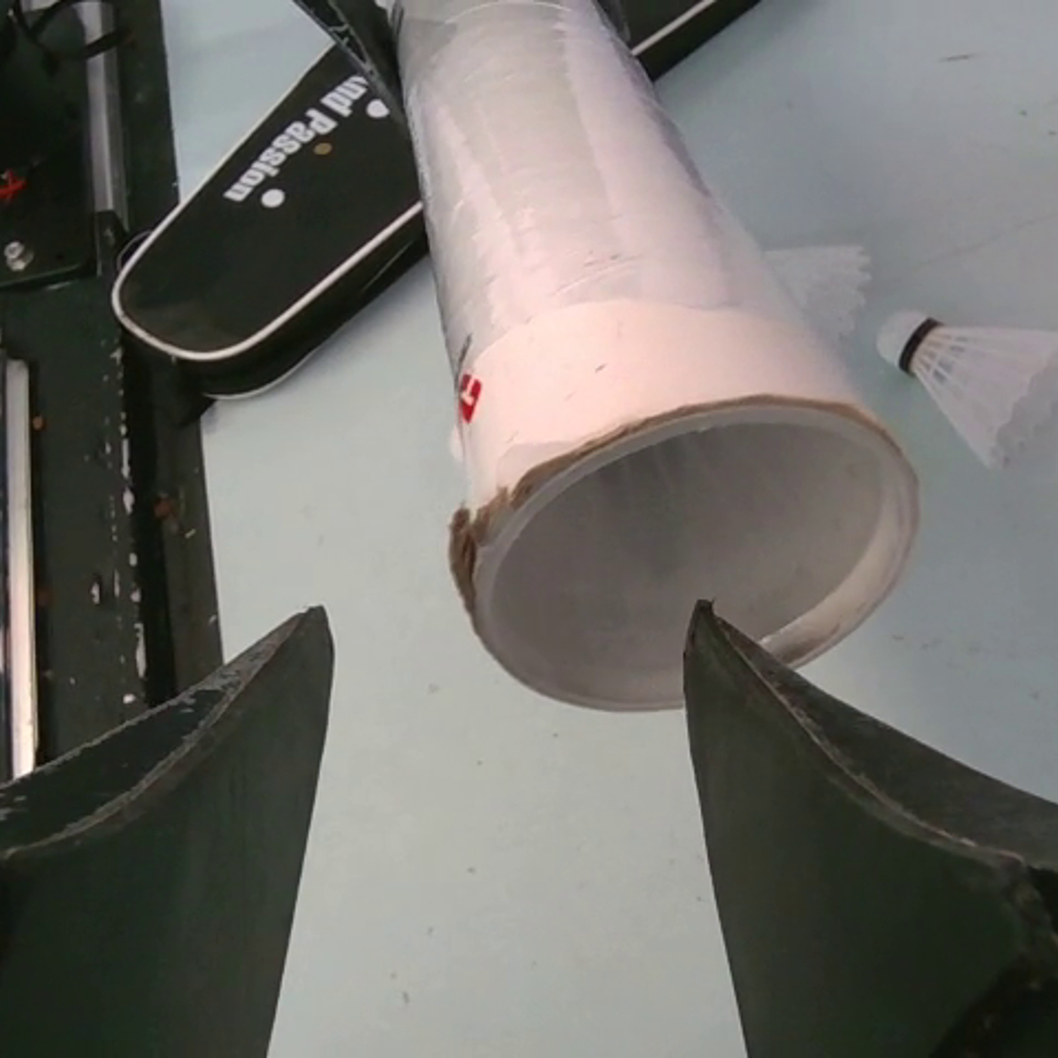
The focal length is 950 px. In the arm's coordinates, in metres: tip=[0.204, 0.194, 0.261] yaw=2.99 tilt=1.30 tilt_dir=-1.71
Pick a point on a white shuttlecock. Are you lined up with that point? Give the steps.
White shuttlecock: pixel (990, 369)
Going straight down, the gripper lands at: (504, 637)
Error right in the image ≈ 0.193 m
Error up in the image ≈ 0.176 m
Image right, in the arm's axes = (cos(yaw), sin(yaw)) = (cos(2.99), sin(2.99)) = (-0.989, 0.151)
Image up, in the arm's axes = (-sin(yaw), cos(yaw)) = (-0.151, -0.989)
Move = error right * image right + error up * image up = 0.193 * (-0.989, 0.151) + 0.176 * (-0.151, -0.989) = (-0.217, -0.145) m
Target = tip + move = (0.204, 0.194) + (-0.217, -0.145) = (-0.013, 0.049) m
Length of the move = sqrt((-0.217)^2 + (-0.145)^2) = 0.261 m
Lined up (within 0.02 m)? 0.261 >= 0.02, so no
